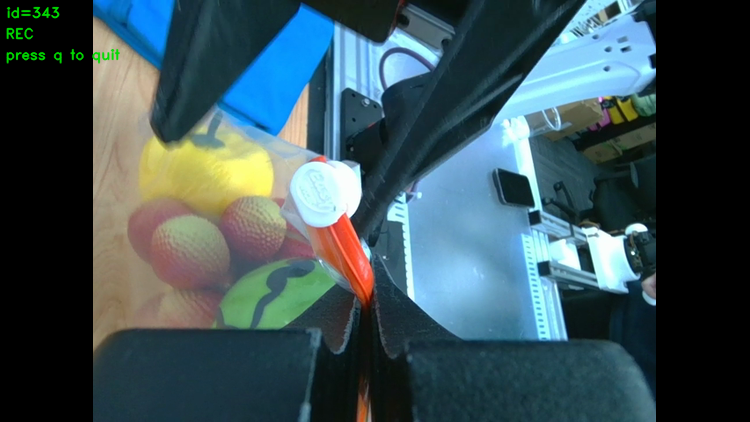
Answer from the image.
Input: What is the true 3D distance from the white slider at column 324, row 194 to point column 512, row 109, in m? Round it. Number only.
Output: 0.34
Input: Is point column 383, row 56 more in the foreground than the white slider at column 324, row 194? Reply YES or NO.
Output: NO
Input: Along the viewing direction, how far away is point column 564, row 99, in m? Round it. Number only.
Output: 0.38
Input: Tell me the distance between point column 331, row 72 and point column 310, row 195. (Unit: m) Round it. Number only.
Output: 0.47
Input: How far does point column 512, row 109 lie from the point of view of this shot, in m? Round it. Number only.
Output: 0.39
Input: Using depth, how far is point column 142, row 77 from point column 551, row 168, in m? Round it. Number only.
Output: 3.53
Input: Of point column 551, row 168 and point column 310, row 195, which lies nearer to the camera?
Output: point column 310, row 195
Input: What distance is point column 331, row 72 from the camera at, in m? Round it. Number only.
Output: 0.53
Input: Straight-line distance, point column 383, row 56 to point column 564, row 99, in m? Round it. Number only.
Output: 0.32
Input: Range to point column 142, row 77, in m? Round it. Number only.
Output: 0.35
